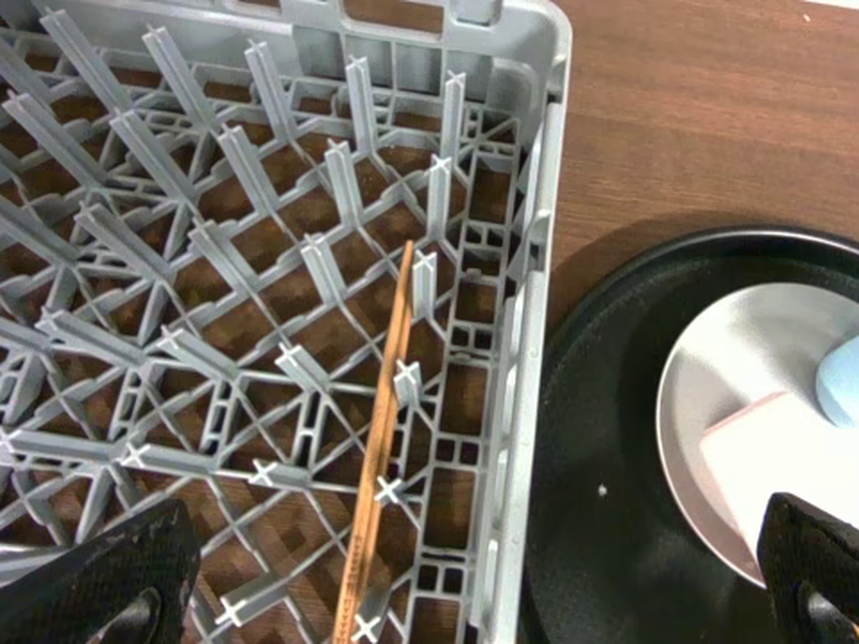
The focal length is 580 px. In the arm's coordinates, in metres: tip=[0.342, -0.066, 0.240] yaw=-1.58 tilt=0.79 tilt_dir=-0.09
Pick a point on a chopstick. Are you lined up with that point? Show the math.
Chopstick: pixel (383, 449)
Going straight down, the gripper lands at: (440, 522)
Error right in the image ≈ -0.032 m
Error up in the image ≈ 0.037 m
Image right, in the arm's axes = (cos(yaw), sin(yaw)) = (cos(-1.58), sin(-1.58)) = (-0.009, -1.000)
Image up, in the arm's axes = (-sin(yaw), cos(yaw)) = (1.000, -0.009)
Move = error right × image right + error up × image up = -0.032 × (-0.009, -1.000) + 0.037 × (1.000, -0.009) = (0.037, 0.032) m
Goal = tip + move = (0.342, -0.066) + (0.037, 0.032) = (0.379, -0.034) m
Length of the move = √(0.037² + 0.032²) = 0.049 m
Lined up (within 0.02 m)? 0.049 ≥ 0.02, so no
